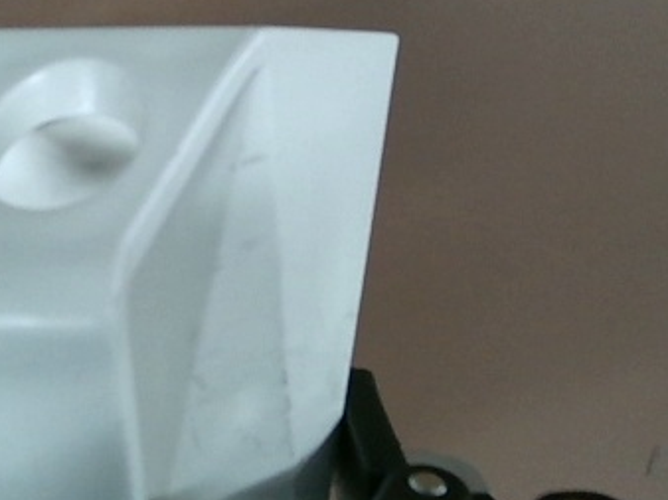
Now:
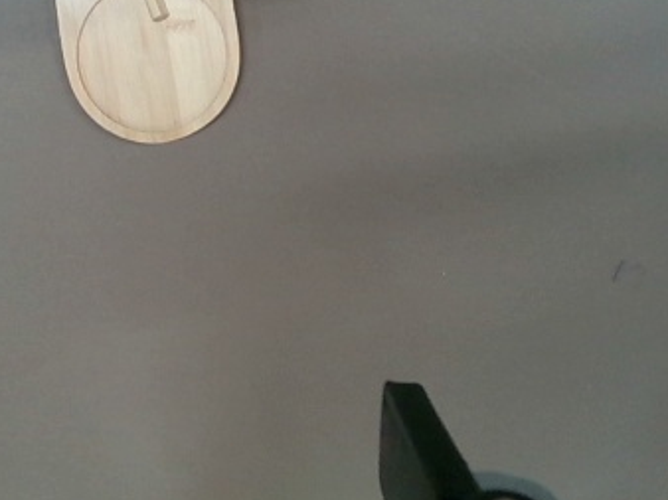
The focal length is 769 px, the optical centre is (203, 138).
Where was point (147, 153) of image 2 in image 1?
out of view
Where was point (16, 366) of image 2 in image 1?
out of view
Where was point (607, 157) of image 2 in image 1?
[620, 324]
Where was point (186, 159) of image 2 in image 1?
hidden
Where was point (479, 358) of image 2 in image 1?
out of view
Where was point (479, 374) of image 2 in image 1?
out of view
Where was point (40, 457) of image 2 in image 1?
out of view
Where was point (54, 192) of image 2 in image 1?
out of view
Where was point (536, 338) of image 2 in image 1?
out of view
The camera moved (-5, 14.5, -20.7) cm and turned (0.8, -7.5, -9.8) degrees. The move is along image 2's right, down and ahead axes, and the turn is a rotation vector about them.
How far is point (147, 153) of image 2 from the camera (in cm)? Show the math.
Match in image 1: out of view, so can't triangulate
Depth ≈ 62.2 cm
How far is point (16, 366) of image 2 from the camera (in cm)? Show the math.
Match in image 1: out of view, so can't triangulate
Depth ≈ 65.5 cm
